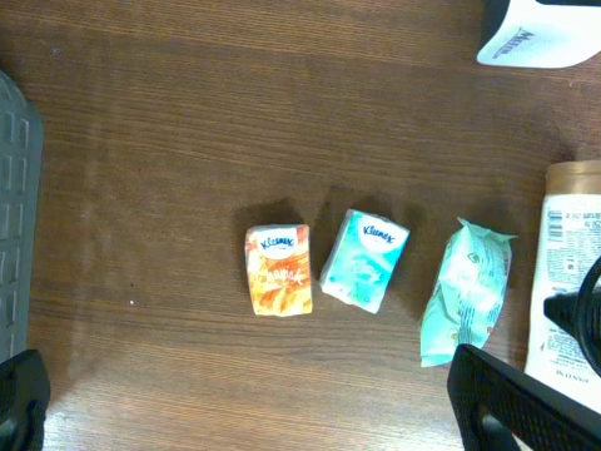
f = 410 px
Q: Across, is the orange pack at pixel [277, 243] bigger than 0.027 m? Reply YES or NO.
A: YES
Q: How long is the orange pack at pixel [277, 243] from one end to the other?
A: 0.078 m
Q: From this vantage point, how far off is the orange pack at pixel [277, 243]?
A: 0.345 m
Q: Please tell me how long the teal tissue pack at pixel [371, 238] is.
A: 0.078 m
